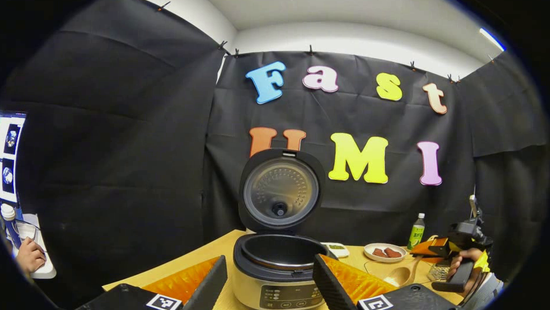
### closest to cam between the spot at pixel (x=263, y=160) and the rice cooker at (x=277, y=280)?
rice cooker at (x=277, y=280)

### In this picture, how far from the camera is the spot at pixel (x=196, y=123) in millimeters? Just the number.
986

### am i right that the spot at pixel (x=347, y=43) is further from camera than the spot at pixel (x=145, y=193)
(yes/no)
yes

